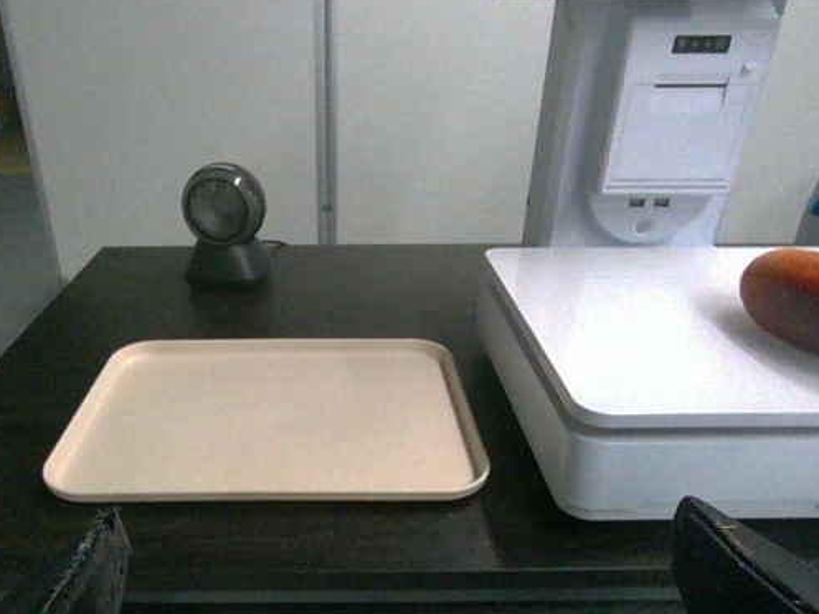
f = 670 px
What's the remaining forward stroke to the beige tray? Report lengths in millimeters.
Answer: 353
distance left right from fingers to the beige tray? Report lengths in millimeters.
Answer: left by 4
